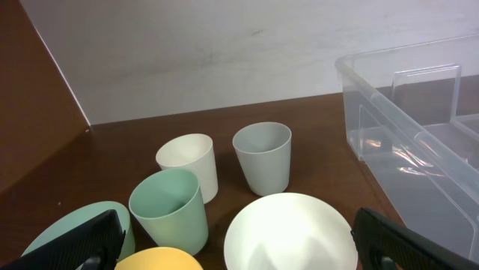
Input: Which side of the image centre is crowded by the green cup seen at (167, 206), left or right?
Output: left
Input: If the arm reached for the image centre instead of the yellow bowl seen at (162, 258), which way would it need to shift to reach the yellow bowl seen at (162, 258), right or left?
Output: left
